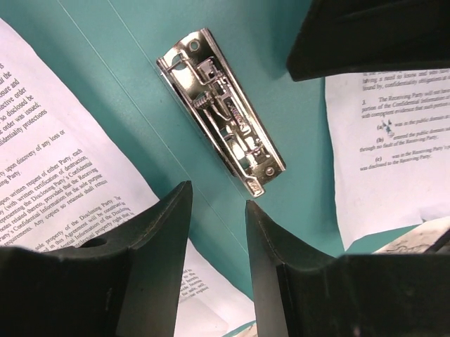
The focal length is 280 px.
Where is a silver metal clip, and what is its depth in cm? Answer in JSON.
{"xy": [194, 67], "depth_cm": 14.9}
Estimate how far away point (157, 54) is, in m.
0.15
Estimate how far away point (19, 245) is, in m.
0.17
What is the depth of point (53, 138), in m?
0.15
